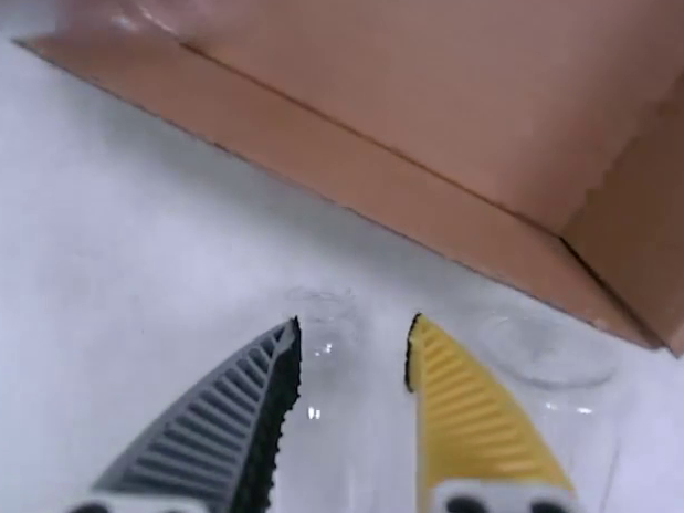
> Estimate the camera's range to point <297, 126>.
Approximately 4.6 in.
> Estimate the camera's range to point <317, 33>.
Approximately 4.9 in.
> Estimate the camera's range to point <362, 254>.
Approximately 5.6 in.
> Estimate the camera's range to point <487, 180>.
Approximately 5.2 in.
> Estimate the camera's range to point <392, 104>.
Approximately 5.0 in.
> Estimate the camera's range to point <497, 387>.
Approximately 4.0 in.
